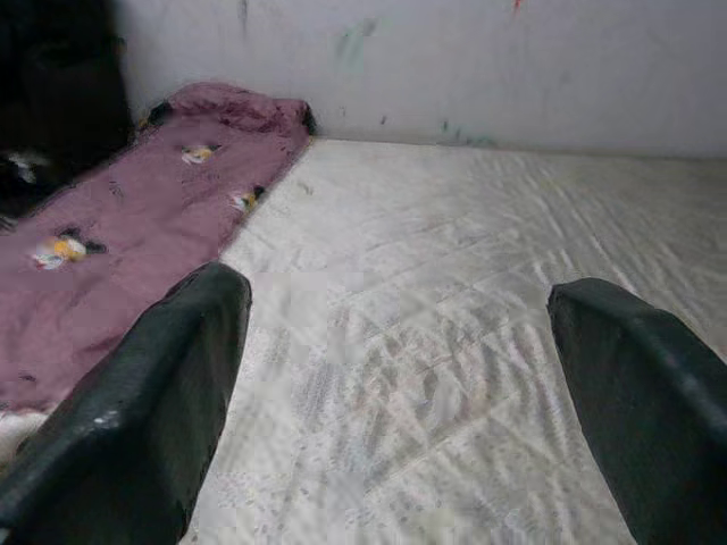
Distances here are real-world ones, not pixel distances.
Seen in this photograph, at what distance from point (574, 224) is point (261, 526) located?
0.81 meters

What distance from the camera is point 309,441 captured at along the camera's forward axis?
50.5 centimetres

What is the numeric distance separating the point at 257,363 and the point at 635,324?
0.57 meters

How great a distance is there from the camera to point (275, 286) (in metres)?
0.75

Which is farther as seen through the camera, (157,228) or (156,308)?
(157,228)

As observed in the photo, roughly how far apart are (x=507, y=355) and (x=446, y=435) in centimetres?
16.1

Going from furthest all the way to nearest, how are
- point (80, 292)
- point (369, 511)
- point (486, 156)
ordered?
point (486, 156)
point (80, 292)
point (369, 511)

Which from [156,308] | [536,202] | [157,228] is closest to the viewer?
[156,308]

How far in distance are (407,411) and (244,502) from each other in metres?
0.20

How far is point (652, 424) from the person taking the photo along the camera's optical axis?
69 mm

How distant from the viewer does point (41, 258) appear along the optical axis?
2.585 feet

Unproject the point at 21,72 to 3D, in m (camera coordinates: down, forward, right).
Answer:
(-0.430, 1.027, -0.761)

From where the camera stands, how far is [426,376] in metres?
0.58

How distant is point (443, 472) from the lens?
46.7 cm

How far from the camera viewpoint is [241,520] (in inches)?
17.01

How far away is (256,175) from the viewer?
1.05 meters

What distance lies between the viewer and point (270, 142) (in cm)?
122.2

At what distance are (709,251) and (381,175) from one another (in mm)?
698

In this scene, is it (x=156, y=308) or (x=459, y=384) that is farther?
(x=459, y=384)

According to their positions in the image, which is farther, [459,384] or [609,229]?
[609,229]

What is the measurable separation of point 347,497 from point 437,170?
0.89m

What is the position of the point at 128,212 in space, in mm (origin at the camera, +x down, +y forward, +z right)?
(-105, 915, -467)

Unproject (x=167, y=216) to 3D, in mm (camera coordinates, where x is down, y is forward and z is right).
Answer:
(-97, 900, -383)
